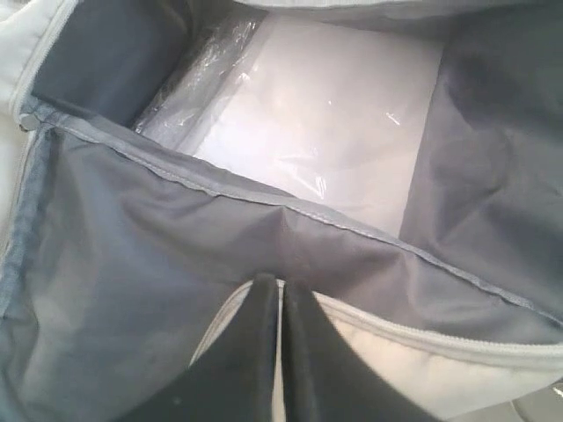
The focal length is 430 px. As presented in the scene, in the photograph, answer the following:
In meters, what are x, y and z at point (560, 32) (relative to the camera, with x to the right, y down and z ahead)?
(0.161, -0.092, 0.251)

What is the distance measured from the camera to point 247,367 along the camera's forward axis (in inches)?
2.89

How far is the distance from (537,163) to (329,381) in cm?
21.3

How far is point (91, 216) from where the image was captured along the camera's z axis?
0.275m

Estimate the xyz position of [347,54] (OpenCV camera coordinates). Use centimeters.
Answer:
(5.6, -11.5, 36.4)

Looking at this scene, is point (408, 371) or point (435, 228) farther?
point (435, 228)

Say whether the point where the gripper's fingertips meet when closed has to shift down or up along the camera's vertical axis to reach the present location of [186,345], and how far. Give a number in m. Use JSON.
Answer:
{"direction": "down", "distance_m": 0.056}

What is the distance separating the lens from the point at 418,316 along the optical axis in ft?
0.580

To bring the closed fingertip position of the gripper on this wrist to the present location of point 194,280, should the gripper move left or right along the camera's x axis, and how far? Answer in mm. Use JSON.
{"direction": "left", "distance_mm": 51}

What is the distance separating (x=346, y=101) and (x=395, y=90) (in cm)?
3.9

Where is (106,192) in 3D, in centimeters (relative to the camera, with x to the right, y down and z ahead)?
(-10.9, 0.0, 27.5)

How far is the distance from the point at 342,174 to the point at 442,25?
123mm

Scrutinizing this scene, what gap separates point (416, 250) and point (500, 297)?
0.040 m

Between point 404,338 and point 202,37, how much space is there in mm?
336

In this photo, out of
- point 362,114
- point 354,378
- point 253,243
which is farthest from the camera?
point 362,114

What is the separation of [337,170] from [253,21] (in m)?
0.167

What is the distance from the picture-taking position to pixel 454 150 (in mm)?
270

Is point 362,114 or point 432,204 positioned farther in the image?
point 362,114

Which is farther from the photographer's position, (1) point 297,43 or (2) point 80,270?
(1) point 297,43

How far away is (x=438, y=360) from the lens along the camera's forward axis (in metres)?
0.162

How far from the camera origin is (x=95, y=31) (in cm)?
31.5

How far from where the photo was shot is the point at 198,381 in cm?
6.8

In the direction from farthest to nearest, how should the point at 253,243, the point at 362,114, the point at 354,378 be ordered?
the point at 362,114 → the point at 253,243 → the point at 354,378

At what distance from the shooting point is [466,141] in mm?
270

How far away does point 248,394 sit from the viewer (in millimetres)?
65

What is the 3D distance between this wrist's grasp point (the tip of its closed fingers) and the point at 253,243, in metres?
0.127

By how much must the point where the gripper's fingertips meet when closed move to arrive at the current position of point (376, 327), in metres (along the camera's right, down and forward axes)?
(0.040, 0.023, 0.058)
